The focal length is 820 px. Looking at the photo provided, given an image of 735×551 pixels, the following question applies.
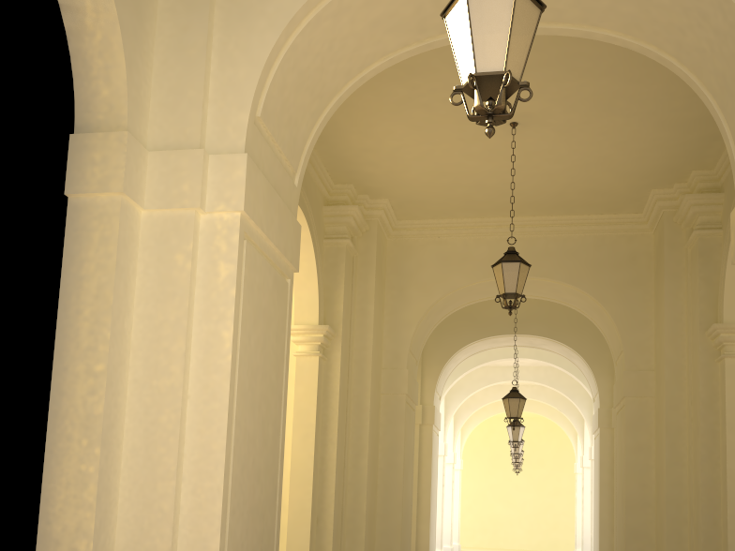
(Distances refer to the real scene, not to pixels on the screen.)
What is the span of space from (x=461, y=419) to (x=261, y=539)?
25.3m

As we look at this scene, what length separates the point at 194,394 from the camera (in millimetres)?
5593

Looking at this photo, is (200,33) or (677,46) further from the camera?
(677,46)

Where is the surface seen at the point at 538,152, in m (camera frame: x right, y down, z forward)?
(2.37, -1.68, 11.86)

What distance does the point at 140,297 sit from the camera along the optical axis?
227 inches

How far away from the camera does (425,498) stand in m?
17.7

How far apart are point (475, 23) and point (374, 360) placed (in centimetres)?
969

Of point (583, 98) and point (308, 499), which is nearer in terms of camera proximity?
point (583, 98)

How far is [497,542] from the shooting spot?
37.9 metres

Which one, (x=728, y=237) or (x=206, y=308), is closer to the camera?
(x=206, y=308)

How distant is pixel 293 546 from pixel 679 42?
8113mm

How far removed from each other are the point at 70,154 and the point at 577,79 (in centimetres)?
631

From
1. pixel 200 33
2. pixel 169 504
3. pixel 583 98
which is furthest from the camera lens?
pixel 583 98

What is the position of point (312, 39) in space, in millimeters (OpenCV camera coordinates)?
(-423, -1775, 6649)

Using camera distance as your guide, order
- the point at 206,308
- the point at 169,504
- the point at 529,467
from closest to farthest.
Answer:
the point at 169,504
the point at 206,308
the point at 529,467

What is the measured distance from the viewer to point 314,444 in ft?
38.7

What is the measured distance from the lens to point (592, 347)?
59.1 ft

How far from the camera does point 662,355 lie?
12.6 meters

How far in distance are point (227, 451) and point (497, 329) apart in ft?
44.6

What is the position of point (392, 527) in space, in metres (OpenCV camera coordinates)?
(0.42, 4.19, 13.29)

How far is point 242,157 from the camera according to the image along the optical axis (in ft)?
19.7

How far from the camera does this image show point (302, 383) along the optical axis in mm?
12098

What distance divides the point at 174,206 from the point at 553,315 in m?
13.7
